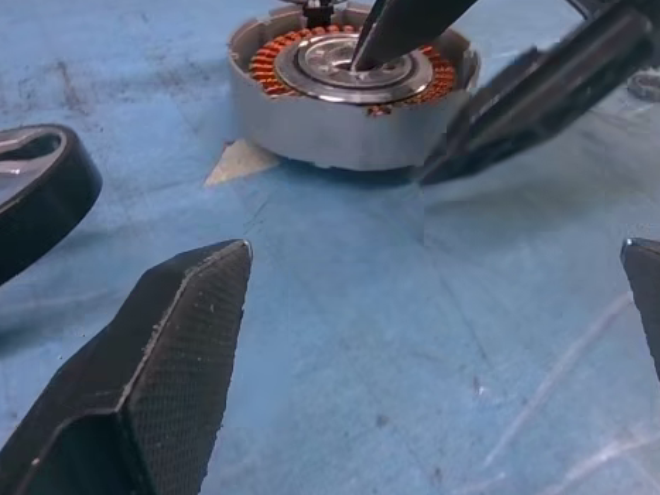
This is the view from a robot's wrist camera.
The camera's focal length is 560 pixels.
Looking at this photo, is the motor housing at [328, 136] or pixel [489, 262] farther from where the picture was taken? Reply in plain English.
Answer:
I think the motor housing at [328, 136].
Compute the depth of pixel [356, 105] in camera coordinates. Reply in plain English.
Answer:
7.2 in or so.
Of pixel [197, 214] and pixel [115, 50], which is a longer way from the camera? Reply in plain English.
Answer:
Pixel [115, 50] lies farther out.
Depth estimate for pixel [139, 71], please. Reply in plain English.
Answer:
About 10.3 in.
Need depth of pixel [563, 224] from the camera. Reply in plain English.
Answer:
Estimated at 6.9 in.
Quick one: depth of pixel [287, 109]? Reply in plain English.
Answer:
I'd say 7.3 in.
